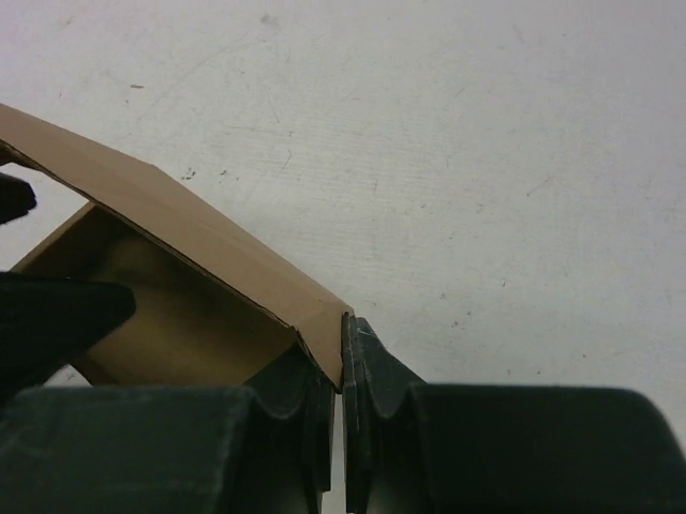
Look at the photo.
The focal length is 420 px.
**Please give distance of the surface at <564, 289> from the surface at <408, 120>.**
6.3 inches.

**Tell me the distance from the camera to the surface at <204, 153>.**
12.4 inches.

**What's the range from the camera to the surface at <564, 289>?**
9.9 inches.

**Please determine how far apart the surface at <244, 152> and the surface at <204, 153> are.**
1.2 inches.

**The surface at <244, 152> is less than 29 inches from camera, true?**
Yes.

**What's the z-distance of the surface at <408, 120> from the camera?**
12.4 inches.

